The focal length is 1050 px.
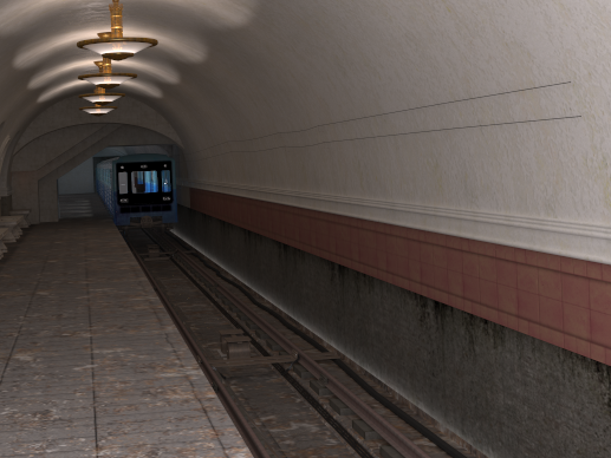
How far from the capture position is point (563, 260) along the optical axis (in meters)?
7.68

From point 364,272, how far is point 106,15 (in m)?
5.78

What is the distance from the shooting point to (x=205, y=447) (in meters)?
6.48

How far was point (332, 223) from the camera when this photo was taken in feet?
47.5

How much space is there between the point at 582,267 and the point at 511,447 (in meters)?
2.33

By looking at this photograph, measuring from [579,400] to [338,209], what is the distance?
21.6 ft

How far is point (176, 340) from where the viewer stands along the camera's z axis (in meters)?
10.4

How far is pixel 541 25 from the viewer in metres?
6.93

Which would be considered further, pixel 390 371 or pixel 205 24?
pixel 205 24

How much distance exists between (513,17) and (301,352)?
7492mm

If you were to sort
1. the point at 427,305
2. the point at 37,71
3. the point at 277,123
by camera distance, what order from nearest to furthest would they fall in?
the point at 427,305, the point at 277,123, the point at 37,71

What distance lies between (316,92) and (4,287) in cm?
571

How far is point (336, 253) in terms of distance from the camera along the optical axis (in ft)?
47.2

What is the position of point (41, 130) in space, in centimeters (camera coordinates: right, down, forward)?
(-798, -298, 3120)

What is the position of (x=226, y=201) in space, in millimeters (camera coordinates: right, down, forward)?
(-1888, -663, 24873)

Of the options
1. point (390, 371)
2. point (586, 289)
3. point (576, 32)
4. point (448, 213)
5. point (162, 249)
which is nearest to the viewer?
point (576, 32)

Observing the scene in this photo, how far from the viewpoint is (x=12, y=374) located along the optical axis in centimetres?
890

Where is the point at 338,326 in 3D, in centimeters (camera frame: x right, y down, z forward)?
(45, 136, 1492)

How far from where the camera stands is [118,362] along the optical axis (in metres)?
9.29

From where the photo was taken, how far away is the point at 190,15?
14.5m

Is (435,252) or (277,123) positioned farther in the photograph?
(277,123)

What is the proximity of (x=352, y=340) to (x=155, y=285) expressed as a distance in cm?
878

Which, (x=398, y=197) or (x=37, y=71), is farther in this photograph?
(x=37, y=71)
